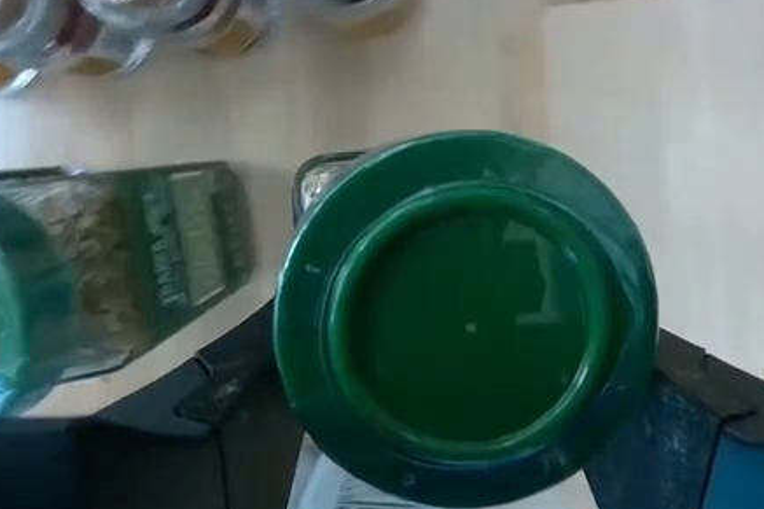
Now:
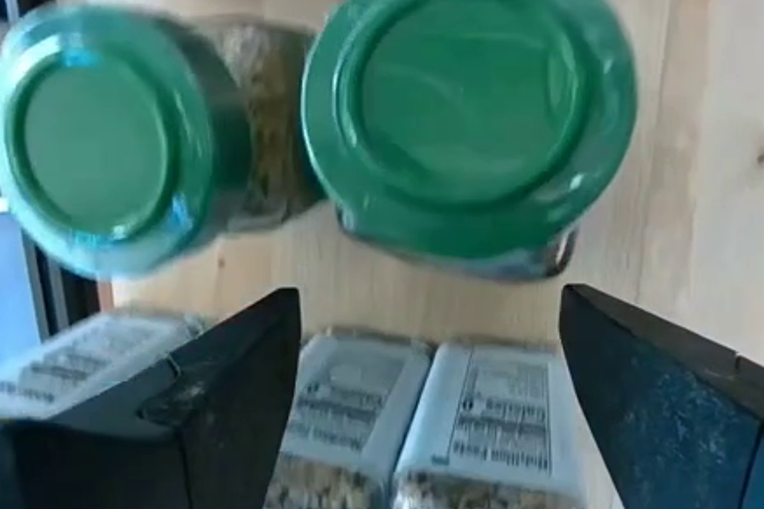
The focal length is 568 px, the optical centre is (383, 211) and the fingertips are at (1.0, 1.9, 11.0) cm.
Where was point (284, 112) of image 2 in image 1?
[121, 259]
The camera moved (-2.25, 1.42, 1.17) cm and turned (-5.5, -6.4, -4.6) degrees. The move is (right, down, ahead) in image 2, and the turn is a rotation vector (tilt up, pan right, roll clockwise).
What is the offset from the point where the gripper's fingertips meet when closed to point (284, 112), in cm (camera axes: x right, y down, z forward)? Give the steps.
Same point in image 1: (121, 259)
Lens distortion: small
Corrected for the turn = (121, 259) rotated by (5.5, 6.4, 4.6) degrees = (194, 186)
Parallax in x = 194 - 284 = -90 px
Pixels from centre = 194 - 383 = -189 px
Depth = (focal length · move right - pixels from centre · move ahead) / parallax = (568 · (-2.25) - (-189) · 1.17) / (-90) = (-1278 - (-221.13)) / (-90) = -1056.87 / (-90) = 11.7 cm
Right of the camera = (x - centre x) · depth / focal length = (284 - 383) · 11.7 / 568 = -2.0 cm
Down from the camera = (y - centre y) · depth / focal length = (112 - 211) · 11.7 / 568 = -2.0 cm
From the fingertips = (right, down, depth) - fingertips = (-2.0, -2.0, 11.7) - (1.0, 1.9, 11.0) = (-3.0, -3.9, 0.7) cm
Would the fingertips close on that exact spot? no
